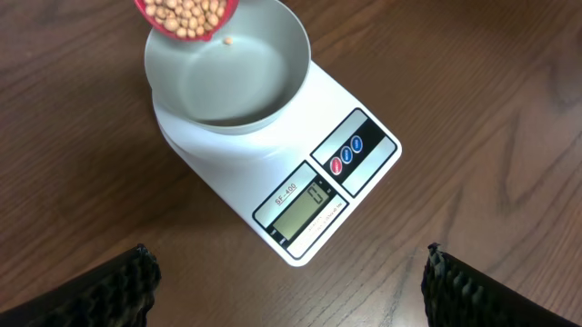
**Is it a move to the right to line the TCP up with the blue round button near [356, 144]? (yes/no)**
Yes

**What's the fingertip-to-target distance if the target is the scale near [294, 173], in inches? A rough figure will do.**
6 in

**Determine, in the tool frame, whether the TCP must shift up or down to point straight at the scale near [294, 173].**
Down

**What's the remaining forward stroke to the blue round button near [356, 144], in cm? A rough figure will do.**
18 cm

